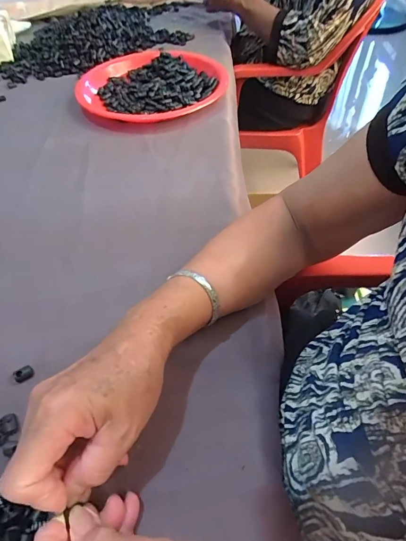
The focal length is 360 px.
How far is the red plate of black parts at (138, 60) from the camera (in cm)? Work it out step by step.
Opposite edges: (78, 102), (226, 70)
True size ≈ 27.4 cm
Size in the image = √((226 − 78)² + (102 − 70)²) = 151 px
Depth = focal length × true size / size in the image = 360 × 27.4 / 151 = 65.3 cm
